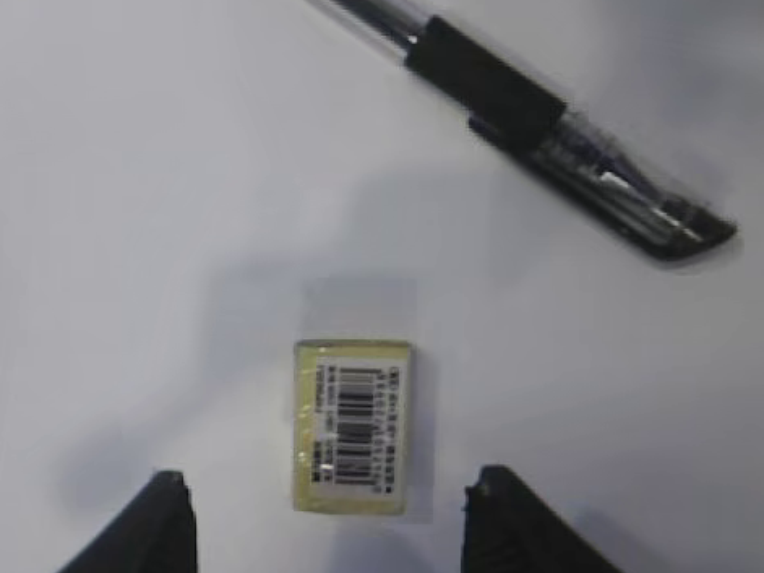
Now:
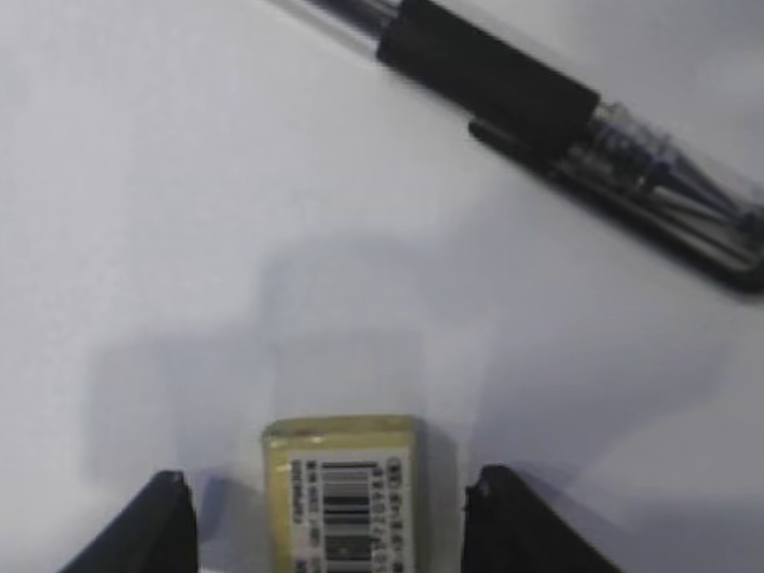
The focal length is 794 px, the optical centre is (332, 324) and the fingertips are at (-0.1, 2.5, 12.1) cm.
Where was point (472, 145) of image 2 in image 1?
[470, 136]
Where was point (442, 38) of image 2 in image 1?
[455, 53]
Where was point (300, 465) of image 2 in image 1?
[324, 368]
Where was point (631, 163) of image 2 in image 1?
[585, 156]
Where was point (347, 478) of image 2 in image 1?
[357, 380]
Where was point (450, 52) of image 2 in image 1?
[460, 64]
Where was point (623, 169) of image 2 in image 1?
[579, 161]
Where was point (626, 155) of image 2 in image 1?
[582, 150]
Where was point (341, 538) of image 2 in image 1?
[349, 425]
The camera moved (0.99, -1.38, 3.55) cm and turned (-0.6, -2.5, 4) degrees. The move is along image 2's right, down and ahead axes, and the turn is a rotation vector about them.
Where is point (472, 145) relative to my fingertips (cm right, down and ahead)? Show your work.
In image 1: (470, 136)
Lens distortion: small
Corrected for the turn = (470, 136) rotated by (0.6, 2.5, -4) degrees = (492, 115)
Parallax in y = 115 - 145 = -30 px
Pixels from centre = 115 - 324 = -209 px
Depth = (focal length * move down - pixels from centre * move ahead) / parallax = (794 * (-1.38) - (-209) * 3.55) / (-30) = (-1095.72 - (-741.95)) / (-30) = -353.77 / (-30) = 11.8 cm
Right of the camera = (x - centre x) * depth / focal length = (472 - 332) * 11.8 / 794 = 2.1 cm
Down from the camera = (y - centre y) * depth / focal length = (145 - 324) * 11.8 / 794 = -2.7 cm
From the fingertips = (right, down, depth) - fingertips = (2.1, -2.7, 11.8) - (-0.1, 2.5, 12.1) = (2.2, -5.2, -0.3) cm
Between the fingers? no
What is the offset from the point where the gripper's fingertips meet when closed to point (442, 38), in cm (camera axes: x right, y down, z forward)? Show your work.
In image 1: (455, 53)
Lens distortion: small
Corrected for the turn = (455, 53) rotated by (0.6, 2.5, -4) degrees = (471, 32)
Parallax in x = 471 - 442 = 29 px
Pixels from centre = 471 - 332 = 139 px
Depth = (focal length * move right - pixels from centre * move ahead) / parallax = (794 * 0.99 - 139 * 3.55) / 29 = (786.06 - 493.45) / 29 = 292.61 / 29 = 10.1 cm
Right of the camera = (x - centre x) * depth / focal length = (442 - 332) * 10.1 / 794 = 1.4 cm
Down from the camera = (y - centre y) * depth / focal length = (38 - 324) * 10.1 / 794 = -3.6 cm
From the fingertips = (right, down, depth) - fingertips = (1.4, -3.6, 10.1) - (-0.1, 2.5, 12.1) = (1.5, -6.1, -2.0) cm
Between the fingers? no
